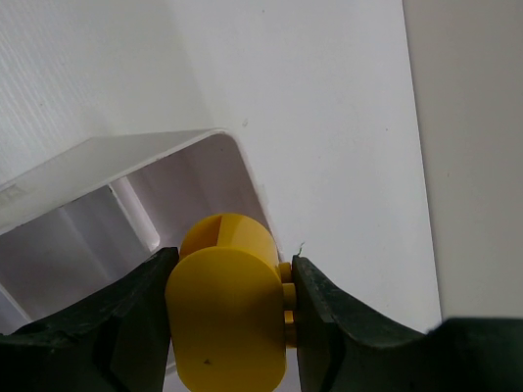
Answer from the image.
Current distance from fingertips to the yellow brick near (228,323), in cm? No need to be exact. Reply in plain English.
The distance from the fingertips to the yellow brick near (228,323) is 3 centimeters.
